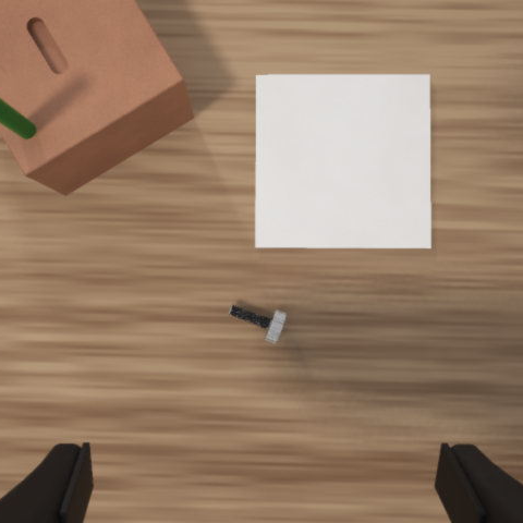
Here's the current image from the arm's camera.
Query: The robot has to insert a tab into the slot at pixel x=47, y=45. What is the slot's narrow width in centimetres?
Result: 0.7
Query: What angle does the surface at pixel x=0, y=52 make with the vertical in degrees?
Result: 90
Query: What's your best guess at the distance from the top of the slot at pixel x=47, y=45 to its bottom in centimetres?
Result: 0.4
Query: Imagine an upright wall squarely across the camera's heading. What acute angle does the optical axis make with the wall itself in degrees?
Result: 3
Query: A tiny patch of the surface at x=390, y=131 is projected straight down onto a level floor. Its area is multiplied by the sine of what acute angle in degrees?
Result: 90
